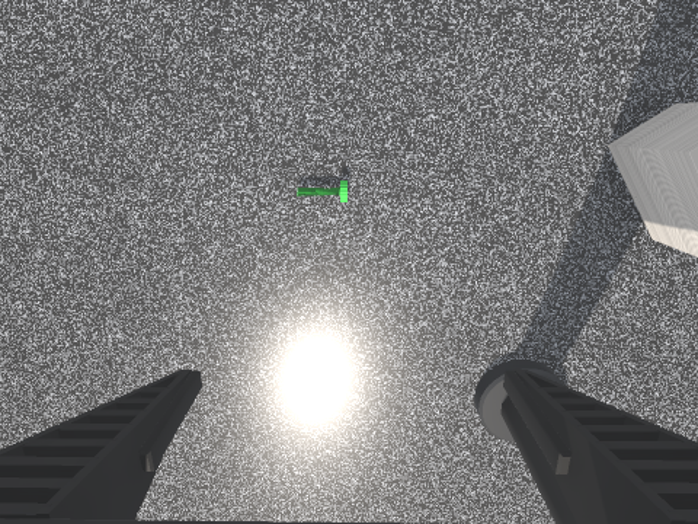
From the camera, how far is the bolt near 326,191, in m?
Roughly 0.356 meters.

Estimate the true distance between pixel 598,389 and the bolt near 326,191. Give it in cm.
Looks like 34.8 centimeters.

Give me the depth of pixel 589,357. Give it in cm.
42.1 centimeters.

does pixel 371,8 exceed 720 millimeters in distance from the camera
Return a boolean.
false

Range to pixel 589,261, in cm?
About 38.8 centimeters.

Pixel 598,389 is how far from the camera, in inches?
It's roughly 17.0 inches from the lens.

